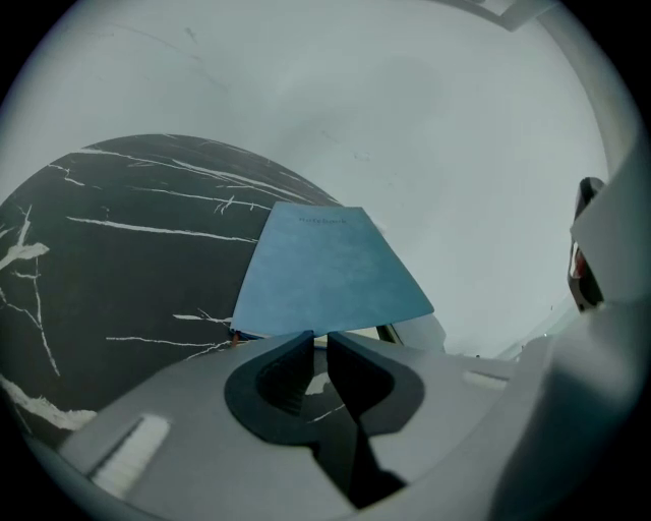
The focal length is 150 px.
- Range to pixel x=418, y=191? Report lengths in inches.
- 18.5 in
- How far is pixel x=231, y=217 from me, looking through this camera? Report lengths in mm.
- 170 mm
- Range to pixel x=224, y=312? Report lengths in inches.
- 3.9 in
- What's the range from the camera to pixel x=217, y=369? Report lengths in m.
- 0.052 m
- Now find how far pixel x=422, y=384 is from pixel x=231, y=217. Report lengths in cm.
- 22.2 cm
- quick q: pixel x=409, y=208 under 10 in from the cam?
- no
